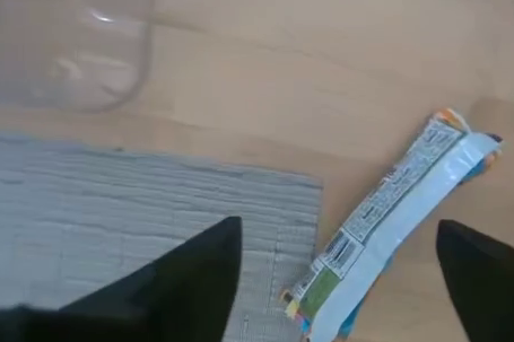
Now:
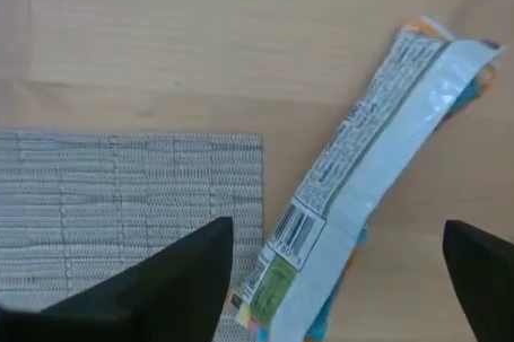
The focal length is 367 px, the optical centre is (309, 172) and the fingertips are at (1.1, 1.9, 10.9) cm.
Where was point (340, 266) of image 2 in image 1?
[370, 282]
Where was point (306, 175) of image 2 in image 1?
[353, 212]
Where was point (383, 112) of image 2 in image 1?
[414, 176]
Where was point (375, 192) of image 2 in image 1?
[402, 232]
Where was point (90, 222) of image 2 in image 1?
[192, 225]
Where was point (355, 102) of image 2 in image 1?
[394, 164]
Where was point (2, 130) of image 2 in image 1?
[146, 152]
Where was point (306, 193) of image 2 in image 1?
[352, 225]
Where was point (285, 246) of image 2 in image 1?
[332, 261]
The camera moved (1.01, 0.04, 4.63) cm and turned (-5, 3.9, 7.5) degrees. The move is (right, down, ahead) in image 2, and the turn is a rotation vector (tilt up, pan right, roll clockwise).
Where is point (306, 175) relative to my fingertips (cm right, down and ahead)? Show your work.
Match in image 1: (353, 212)
Lens distortion: small
With the camera's turn undone = (353, 212) rotated by (5, -3.9, -7.5) degrees = (330, 175)
Shift in x = 330 − 306 = 24 px
Pixels from centre = 330 − 309 = 21 px
Depth = (focal length × move right − pixels from centre × move ahead) ÷ shift = (367 × 1.01 − 21 × 4.63) ÷ 24 = (370.67 − 97.23) ÷ 24 = 273.44 ÷ 24 = 11.4 cm
Right of the camera = (x − centre x) × depth ÷ focal length = (306 − 309) × 11.4 ÷ 367 = -0.1 cm
Down from the camera = (y − centre y) × depth ÷ focal length = (175 − 172) × 11.4 ÷ 367 = 0.1 cm
Offset = (right, down, depth) − fingertips = (-0.1, 0.1, 11.4) − (1.1, 1.9, 10.9) = (-1.2, -1.8, 0.5) cm
Between the fingers? maybe
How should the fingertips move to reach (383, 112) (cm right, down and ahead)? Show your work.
Match in image 1: (414, 176)
Lens distortion: small
With the camera's turn undone = (414, 176) rotated by (5, -3.9, -7.5) degrees = (385, 132)
Shift in y = 132 − 112 = 20 px
Pixels from centre = 132 − 172 = -40 px
Depth = (focal length × move down − pixels from centre × move ahead) ÷ shift = (367 × 0.04 − (-40) × 4.63) ÷ 20 = (14.68 − (-185.2)) ÷ 20 = 199.88 ÷ 20 = 10.0 cm
Right of the camera = (x − centre x) × depth ÷ focal length = (383 − 309) × 10.0 ÷ 367 = 2.0 cm
Down from the camera = (y − centre y) × depth ÷ focal length = (112 − 172) × 10.0 ÷ 367 = -1.6 cm
Offset = (right, down, depth) − fingertips = (2.0, -1.6, 10.0) − (1.1, 1.9, 10.9) = (0.9, -3.5, -0.9) cm
Between the fingers? no
